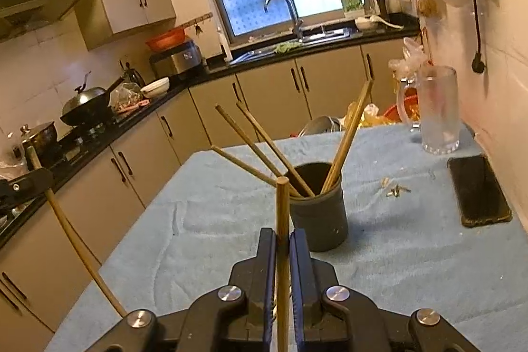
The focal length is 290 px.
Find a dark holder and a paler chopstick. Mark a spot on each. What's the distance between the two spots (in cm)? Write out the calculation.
Dark holder: at (320, 215), depth ≈ 35.2 cm
Paler chopstick: at (346, 140), depth ≈ 34.3 cm
Offset across the image ≈ 9.6 cm
Depth offset = 35.2 - 34.3 = 0.9 cm
Total distance = √(offset across the image² + depth offset²) = √(9.6² + 0.9²) = 9.6 cm
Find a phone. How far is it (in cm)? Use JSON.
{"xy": [481, 200], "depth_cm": 35.1}
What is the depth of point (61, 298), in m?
0.80
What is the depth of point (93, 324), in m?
0.34
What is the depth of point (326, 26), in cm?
185.4
